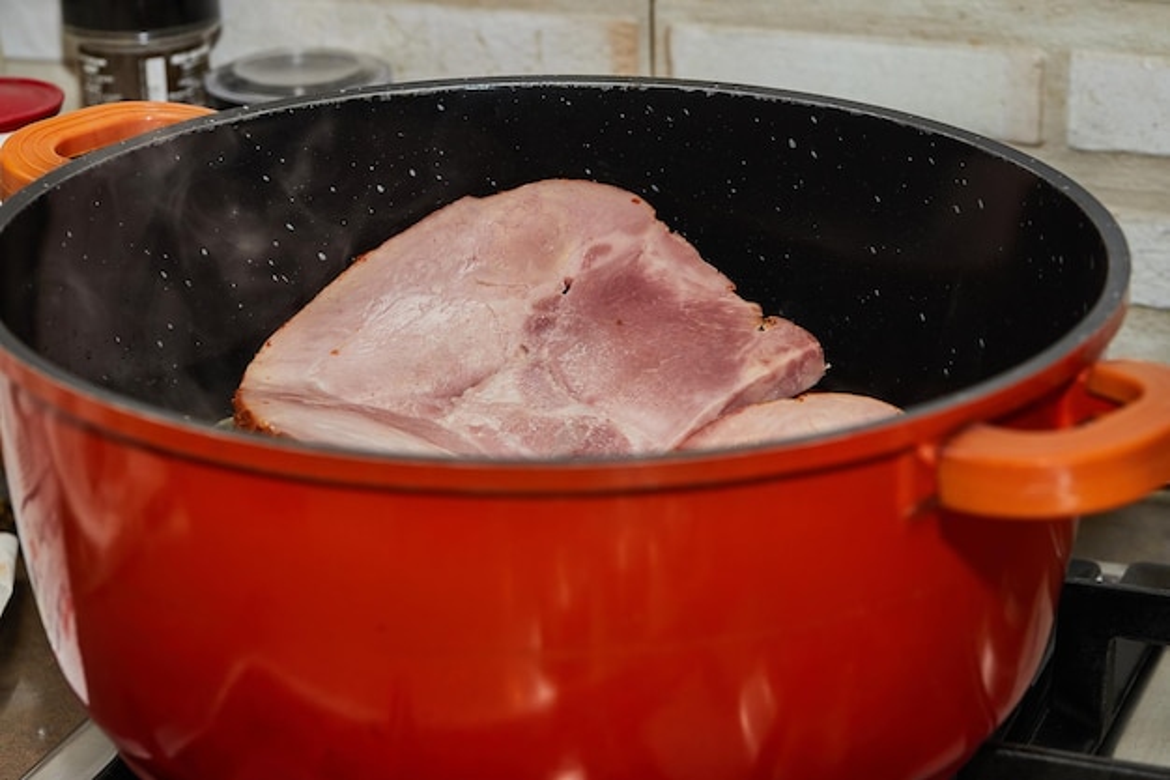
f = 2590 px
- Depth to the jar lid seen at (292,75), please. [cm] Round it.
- 104 centimetres.
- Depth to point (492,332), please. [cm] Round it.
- 86 centimetres.
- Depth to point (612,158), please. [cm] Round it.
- 88 centimetres.
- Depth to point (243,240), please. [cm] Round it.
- 87 centimetres.
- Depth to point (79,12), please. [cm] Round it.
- 106 centimetres.
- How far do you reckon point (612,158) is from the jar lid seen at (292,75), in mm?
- 210 millimetres.
